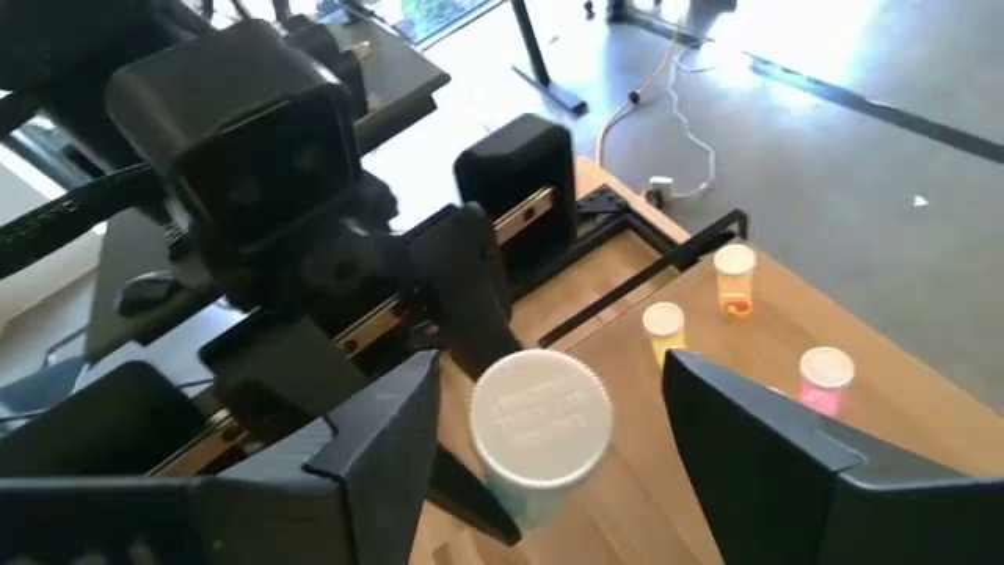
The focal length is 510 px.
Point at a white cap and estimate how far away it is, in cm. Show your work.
Position in the image: (542, 408)
Opposite edges: (469, 419), (612, 419)
Size in pixels = 612 - 469 = 143 px
Real size ≈ 2.6 cm
Distance from the camera = focal length * real size / size in pixels = 510 * 2.6 / 143 = 9.3 cm
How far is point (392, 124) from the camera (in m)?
0.863
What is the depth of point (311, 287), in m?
0.146
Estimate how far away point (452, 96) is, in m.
2.845
